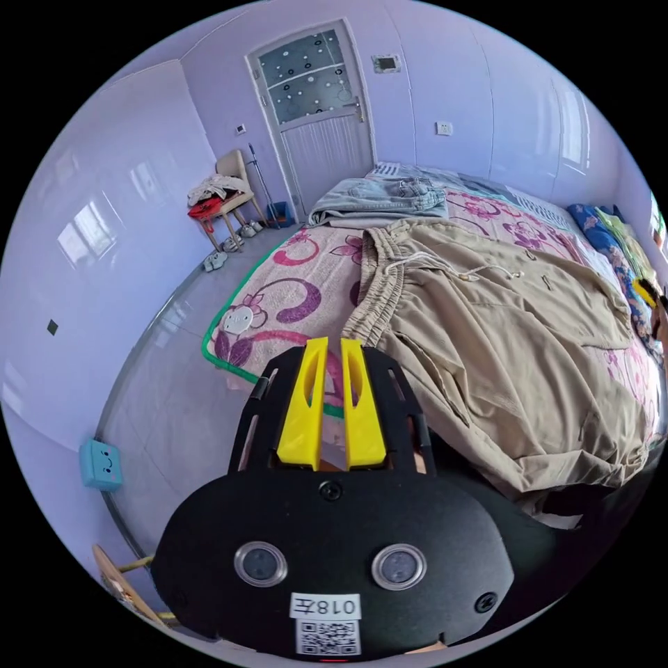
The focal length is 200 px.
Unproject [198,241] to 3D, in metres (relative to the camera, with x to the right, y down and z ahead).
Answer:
(-1.713, -1.225, 1.898)

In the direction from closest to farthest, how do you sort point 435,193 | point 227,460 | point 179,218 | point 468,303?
point 468,303
point 435,193
point 227,460
point 179,218

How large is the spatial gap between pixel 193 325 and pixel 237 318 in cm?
154.9

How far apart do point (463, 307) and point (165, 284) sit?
8.888 feet

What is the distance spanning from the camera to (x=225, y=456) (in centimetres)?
90.6

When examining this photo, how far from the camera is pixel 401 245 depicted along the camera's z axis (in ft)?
1.515

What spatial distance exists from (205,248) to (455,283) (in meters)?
2.750

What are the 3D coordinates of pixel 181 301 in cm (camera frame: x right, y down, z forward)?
(-174.7, -42.9, 178.6)

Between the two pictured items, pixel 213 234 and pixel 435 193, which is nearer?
pixel 435 193

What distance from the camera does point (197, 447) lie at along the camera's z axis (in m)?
0.939

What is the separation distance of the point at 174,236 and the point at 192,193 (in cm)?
54.6

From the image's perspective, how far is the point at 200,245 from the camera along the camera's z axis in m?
1.943

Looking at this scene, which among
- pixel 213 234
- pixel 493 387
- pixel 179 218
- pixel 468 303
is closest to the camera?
pixel 493 387

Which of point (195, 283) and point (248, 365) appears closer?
point (248, 365)

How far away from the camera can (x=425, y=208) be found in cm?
50.9

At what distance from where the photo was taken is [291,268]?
493mm

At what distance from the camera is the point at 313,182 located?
1.730m

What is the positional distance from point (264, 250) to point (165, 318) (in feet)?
4.551

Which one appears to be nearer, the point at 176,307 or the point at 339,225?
the point at 339,225

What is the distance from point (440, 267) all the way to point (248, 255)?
7.281ft

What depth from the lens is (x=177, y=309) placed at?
1729mm

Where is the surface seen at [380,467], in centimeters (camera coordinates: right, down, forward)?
(1.6, 4.6, 6.0)

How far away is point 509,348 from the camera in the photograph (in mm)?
292
